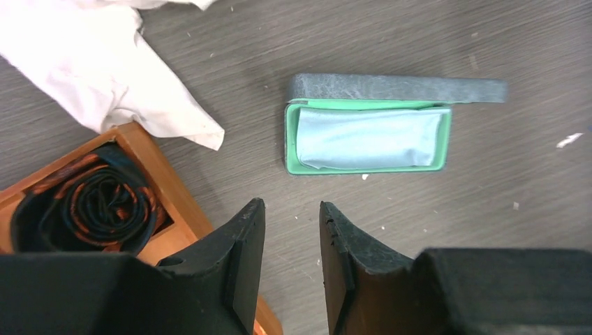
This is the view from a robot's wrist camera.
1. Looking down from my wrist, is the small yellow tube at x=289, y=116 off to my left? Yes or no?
I can't answer that: there isn't a small yellow tube in the photo.
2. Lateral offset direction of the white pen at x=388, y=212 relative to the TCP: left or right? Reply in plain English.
No white pen in view, so I can't say.
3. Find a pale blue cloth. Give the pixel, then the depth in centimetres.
x=366, y=136, 29.7 cm
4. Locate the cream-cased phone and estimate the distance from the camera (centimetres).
I can't tell, because I don't see any cream-cased phone.
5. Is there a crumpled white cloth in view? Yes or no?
Yes.
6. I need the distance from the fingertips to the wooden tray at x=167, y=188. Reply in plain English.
The wooden tray at x=167, y=188 is located 14.2 cm from the end effector's fingertips.
